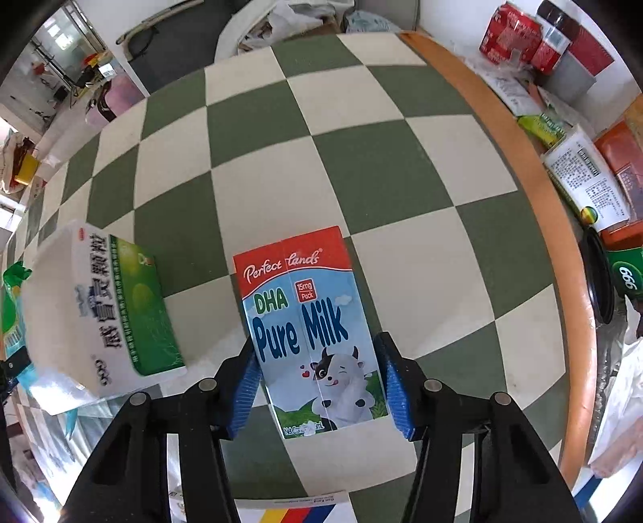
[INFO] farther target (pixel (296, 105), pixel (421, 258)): pixel (296, 105)
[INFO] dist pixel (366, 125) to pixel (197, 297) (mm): 167
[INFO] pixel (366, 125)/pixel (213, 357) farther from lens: pixel (366, 125)
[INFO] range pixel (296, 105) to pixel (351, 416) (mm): 208
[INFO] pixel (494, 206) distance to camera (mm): 145
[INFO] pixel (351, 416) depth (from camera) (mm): 92
